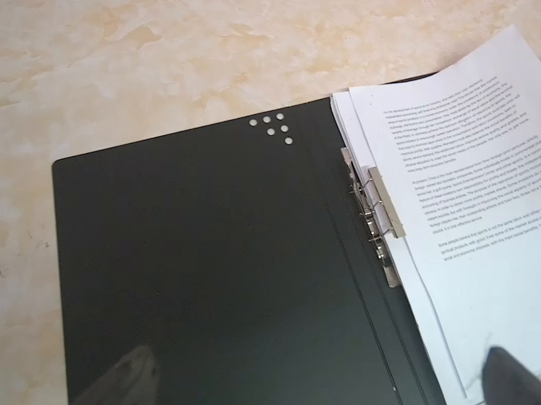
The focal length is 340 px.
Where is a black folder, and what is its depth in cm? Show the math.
Pixel: (221, 263)
Edge pixels: (65, 349), (383, 275)
Apparent size = sqrt((383 - 65)**2 + (349 - 275)**2) = 326 px
Physical size ~ 26.1 cm
Distance = focal length * physical size / apparent size = 340 * 26.1 / 326 = 27.2 cm
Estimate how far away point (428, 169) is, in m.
0.37
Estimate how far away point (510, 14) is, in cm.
50.3
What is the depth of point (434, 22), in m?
0.47
